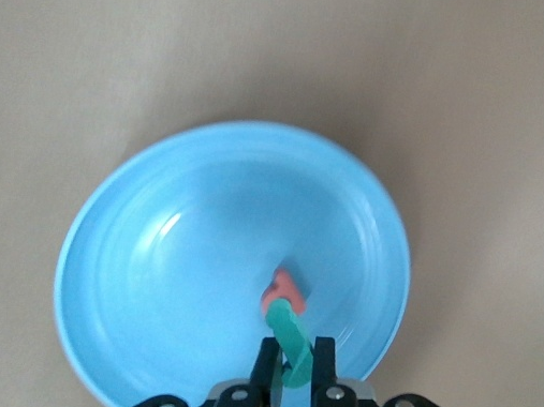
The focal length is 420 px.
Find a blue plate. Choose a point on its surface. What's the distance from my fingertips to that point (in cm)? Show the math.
Where the fingertips would meet: pixel (296, 361), depth ≈ 16.4 cm
Blue plate: pixel (175, 247), depth ≈ 24.1 cm
Ahead = object depth - fingertip depth = 24.1 - 16.4 = 7.7 cm
Right of the fingertips ≈ -7.5 cm
Down from the fingertips ≈ -3.7 cm
Distance = √(ahead² + right² + down²) = √(7.7² + (-7.5)² + (-3.7)²) = 11.4 cm
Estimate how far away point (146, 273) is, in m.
0.239
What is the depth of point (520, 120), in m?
0.286
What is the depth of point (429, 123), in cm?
26.9
